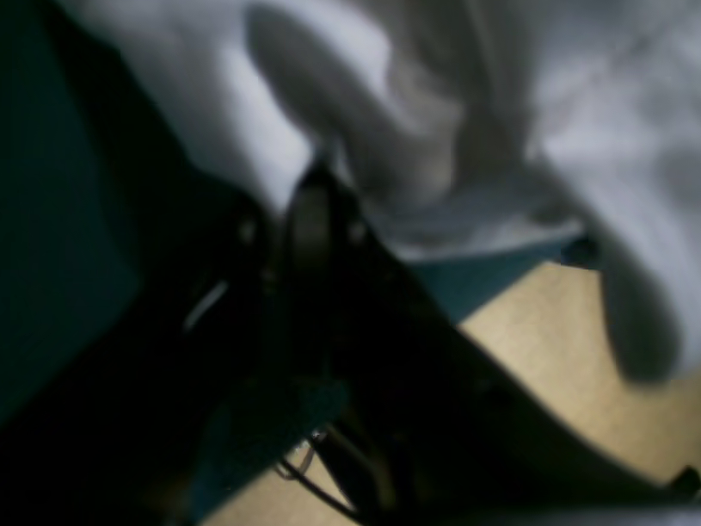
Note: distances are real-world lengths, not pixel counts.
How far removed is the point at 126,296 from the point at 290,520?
1001 mm

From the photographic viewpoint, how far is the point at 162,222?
4.70 inches

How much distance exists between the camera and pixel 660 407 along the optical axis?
1.533 m

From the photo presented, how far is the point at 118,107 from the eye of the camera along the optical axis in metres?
0.111

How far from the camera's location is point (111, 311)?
0.116 metres

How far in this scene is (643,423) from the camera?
1.508 m

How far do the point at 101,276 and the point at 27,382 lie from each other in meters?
0.032

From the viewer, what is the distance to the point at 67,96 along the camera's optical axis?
10.6 centimetres

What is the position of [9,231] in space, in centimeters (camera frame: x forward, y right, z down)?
(10.3, -8.2, -0.8)

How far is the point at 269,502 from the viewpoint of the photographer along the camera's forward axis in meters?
0.943

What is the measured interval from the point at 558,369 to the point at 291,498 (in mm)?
791

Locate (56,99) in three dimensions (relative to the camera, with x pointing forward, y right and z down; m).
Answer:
(0.105, -0.071, -0.040)

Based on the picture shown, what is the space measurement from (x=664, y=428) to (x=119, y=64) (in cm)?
184.2

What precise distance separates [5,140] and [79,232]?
1.05 inches

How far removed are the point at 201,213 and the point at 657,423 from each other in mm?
1778

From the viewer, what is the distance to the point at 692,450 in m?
1.629

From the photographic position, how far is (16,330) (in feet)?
0.348

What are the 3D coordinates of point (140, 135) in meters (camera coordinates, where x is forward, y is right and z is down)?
(0.114, -0.054, -0.033)
